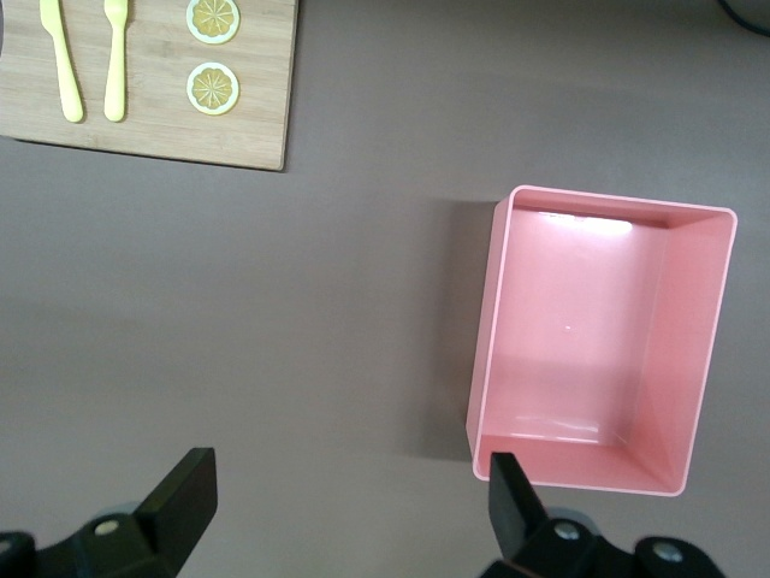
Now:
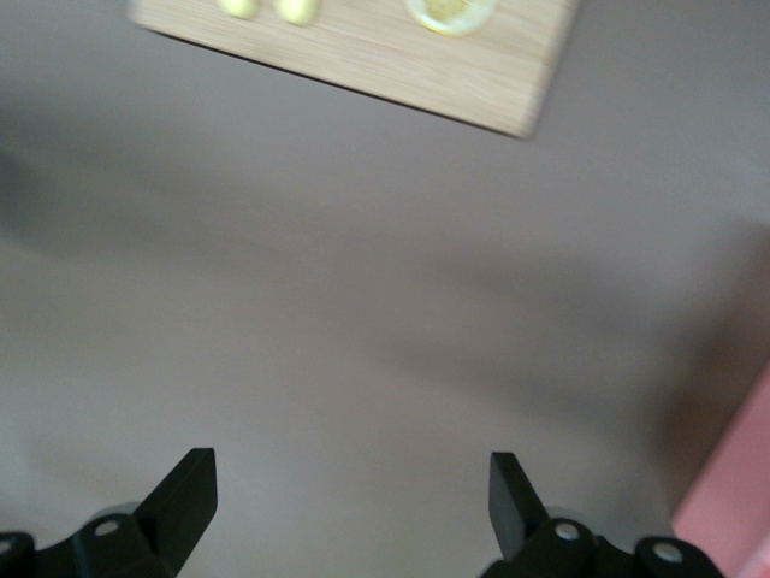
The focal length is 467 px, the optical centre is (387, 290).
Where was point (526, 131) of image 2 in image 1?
[281, 166]
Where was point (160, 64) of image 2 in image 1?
[23, 161]
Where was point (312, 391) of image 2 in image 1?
[175, 387]
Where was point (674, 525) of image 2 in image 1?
[465, 427]
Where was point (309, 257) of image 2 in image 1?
[155, 279]
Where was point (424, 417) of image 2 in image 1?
[265, 387]
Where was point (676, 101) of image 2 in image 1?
[368, 134]
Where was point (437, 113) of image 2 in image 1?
[222, 164]
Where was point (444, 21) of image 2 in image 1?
[213, 107]
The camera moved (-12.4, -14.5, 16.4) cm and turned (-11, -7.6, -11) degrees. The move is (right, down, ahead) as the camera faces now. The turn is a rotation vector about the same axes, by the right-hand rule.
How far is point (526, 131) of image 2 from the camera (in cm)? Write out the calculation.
Match in image 1: (281, 166)
Lens distortion: small
Without the rotation = (281, 166) rotated by (11, 7.6, 11) degrees = (375, 54)
Parallax in x = 375 − 526 = -151 px
Pixels from centre = 375 − 387 = -12 px
Depth = (focal length × move right − pixels from centre × move ahead) / parallax = (467 × (-12.4) − (-12) × 16.4) / (-151) = (-5790.8 − (-196.8)) / (-151) = -5594 / (-151) = 37.0 cm
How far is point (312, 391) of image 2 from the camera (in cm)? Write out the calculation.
Match in image 1: (175, 387)
Lens distortion: small
Without the rotation = (175, 387) rotated by (11, 7.6, 11) degrees = (243, 260)
Parallax in y = 260 − 391 = -131 px
Pixels from centre = 260 − 290 = -30 px
Depth = (focal length × move down − pixels from centre × move ahead) / parallax = (467 × (-14.5) − (-30) × 16.4) / (-131) = (-6771.5 − (-492)) / (-131) = -6279.5 / (-131) = 47.9 cm
